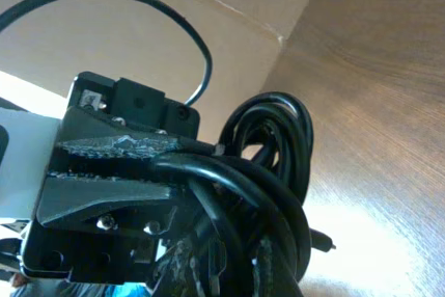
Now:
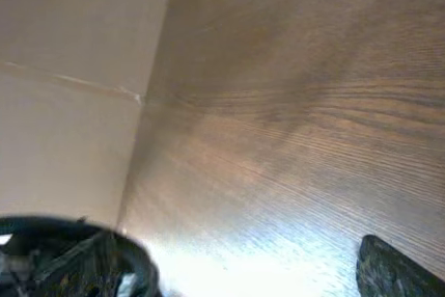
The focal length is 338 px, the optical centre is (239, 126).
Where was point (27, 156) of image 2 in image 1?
[173, 68]
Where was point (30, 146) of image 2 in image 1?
[177, 61]
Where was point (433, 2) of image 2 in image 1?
out of view
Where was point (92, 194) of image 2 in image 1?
[216, 118]
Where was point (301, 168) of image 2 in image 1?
out of view
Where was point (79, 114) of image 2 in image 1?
[224, 42]
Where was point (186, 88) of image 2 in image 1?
[344, 44]
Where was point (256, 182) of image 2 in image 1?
[418, 168]
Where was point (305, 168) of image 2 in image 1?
out of view
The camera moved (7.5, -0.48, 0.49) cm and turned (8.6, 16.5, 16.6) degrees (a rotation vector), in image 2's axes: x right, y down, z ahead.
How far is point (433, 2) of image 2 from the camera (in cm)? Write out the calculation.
Match in image 1: out of view, so can't triangulate
Depth by eye ≈ 23.3 cm
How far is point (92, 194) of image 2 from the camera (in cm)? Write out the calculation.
Match in image 1: (216, 118)
Lens distortion: small
Corrected for the turn = (216, 118) rotated by (-8.6, -16.5, -16.6) degrees = (120, 192)
Shift in x = 120 − 92 = 28 px
Pixels from centre = 120 − 239 = -119 px
Depth = (focal length × move right − pixels from centre × move ahead) ÷ shift = (338 × 7.5 − (-119) × 0.49) ÷ 28 = (2535 − (-58.31)) ÷ 28 = 2593.31 ÷ 28 = 92.6 cm
